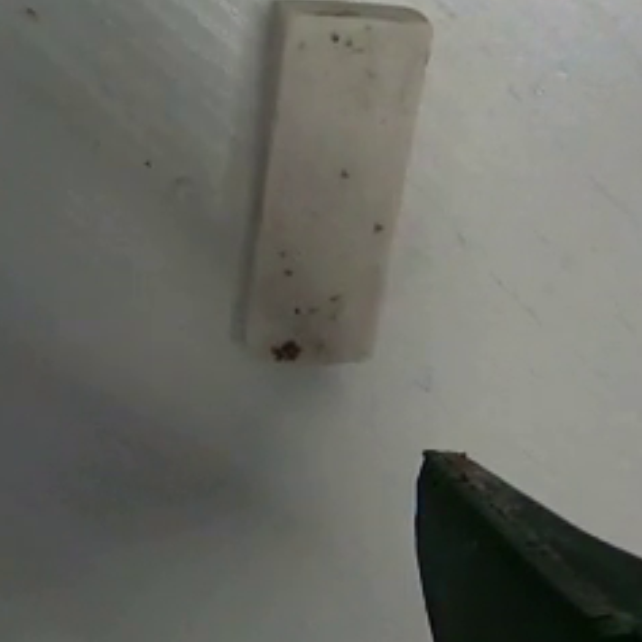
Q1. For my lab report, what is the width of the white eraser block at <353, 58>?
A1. Roughly 0.020 m.

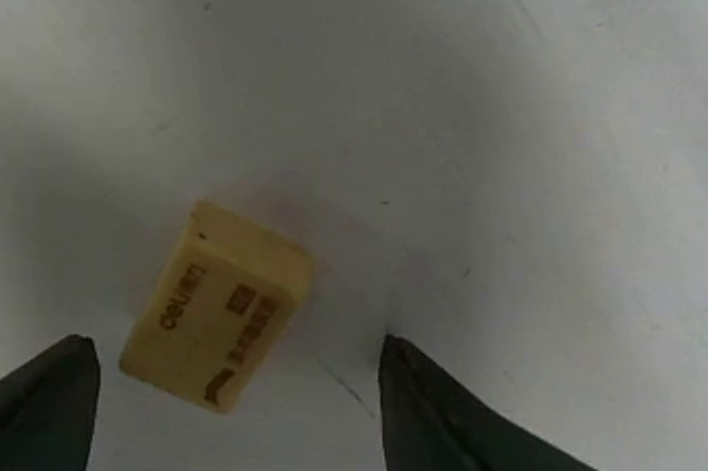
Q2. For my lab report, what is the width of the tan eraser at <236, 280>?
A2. Roughly 0.021 m.

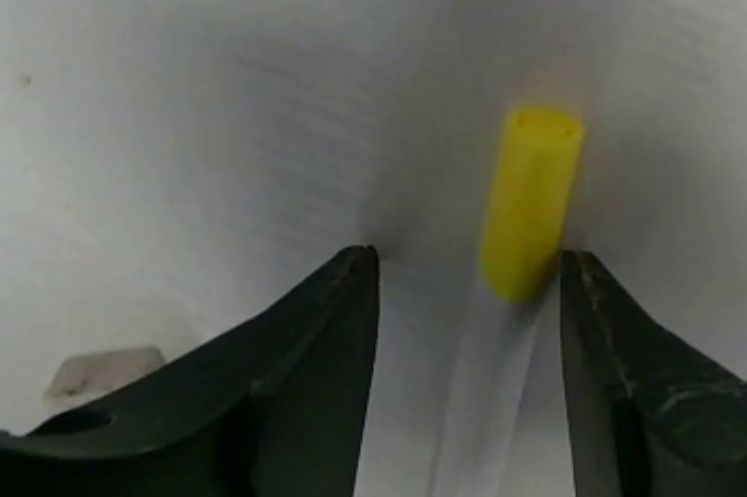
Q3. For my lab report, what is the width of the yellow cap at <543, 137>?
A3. Roughly 0.013 m.

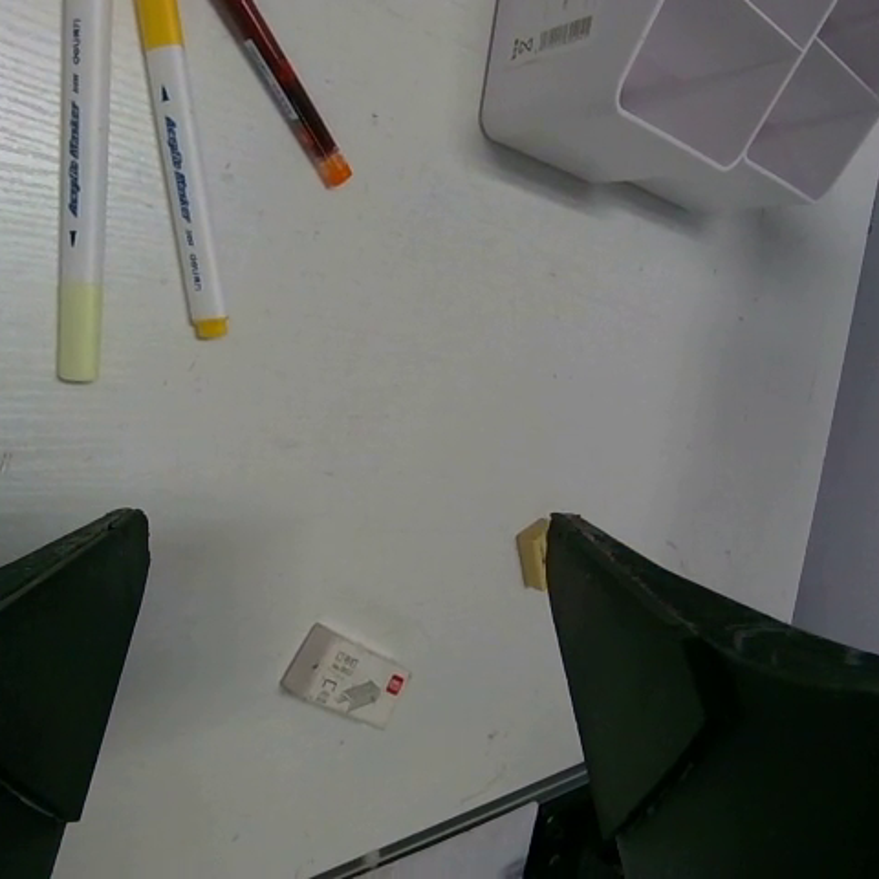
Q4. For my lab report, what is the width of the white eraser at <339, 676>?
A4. Roughly 0.029 m.

